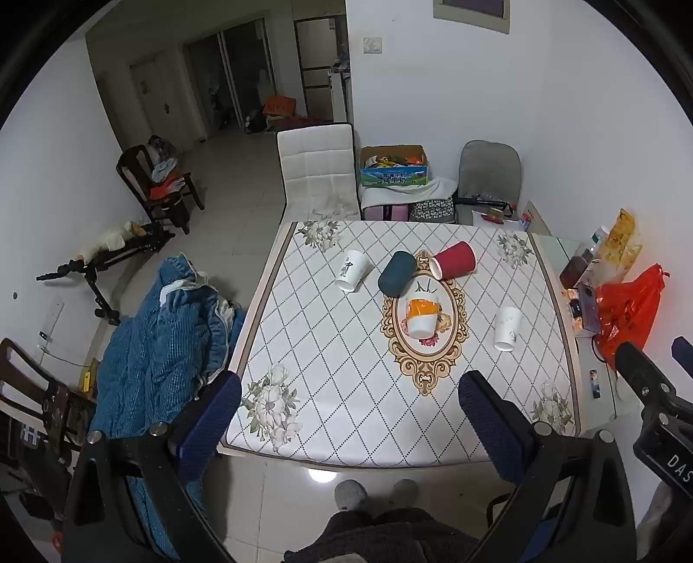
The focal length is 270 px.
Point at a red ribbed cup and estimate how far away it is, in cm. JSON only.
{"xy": [455, 259], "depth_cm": 63.6}
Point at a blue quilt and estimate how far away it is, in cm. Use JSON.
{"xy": [160, 347], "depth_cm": 84.1}
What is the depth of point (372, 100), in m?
1.087
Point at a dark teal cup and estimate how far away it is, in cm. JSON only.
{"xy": [397, 274], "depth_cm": 63.9}
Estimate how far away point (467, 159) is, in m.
1.217
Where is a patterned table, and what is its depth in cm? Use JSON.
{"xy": [329, 416], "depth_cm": 49.9}
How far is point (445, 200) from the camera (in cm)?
126.4
